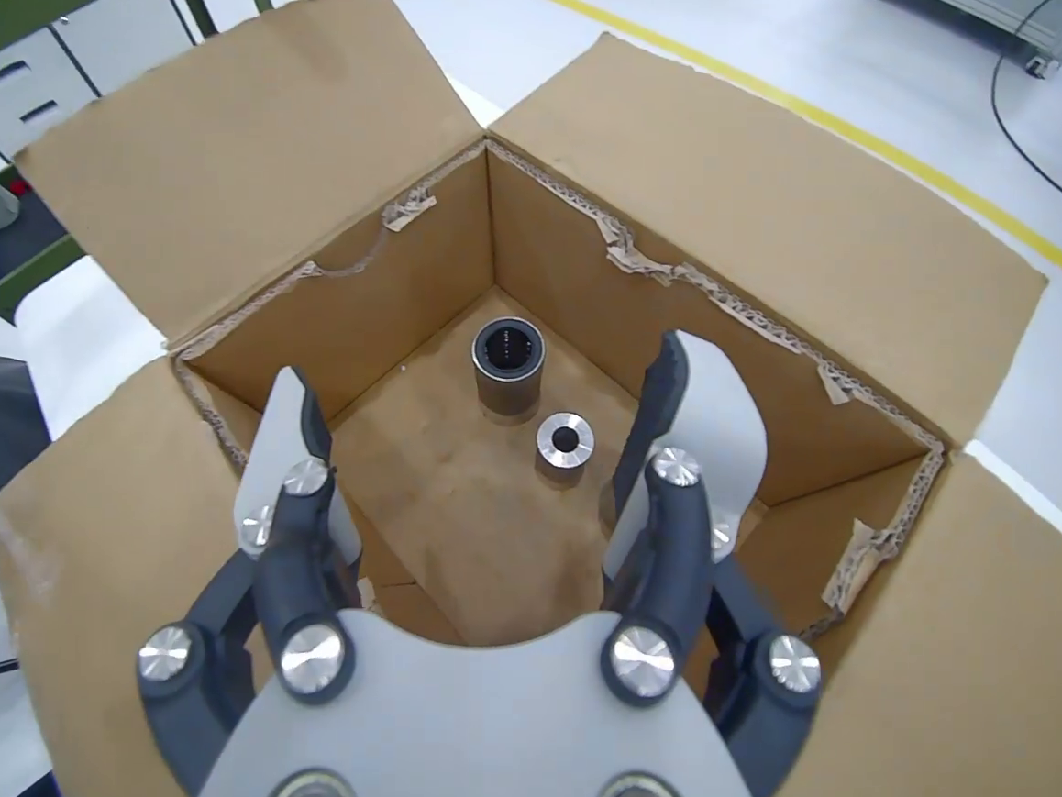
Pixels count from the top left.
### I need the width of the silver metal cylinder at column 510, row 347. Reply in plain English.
Roughly 0.046m.

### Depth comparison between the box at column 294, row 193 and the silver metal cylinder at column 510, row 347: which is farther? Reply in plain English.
The more distant is the silver metal cylinder.

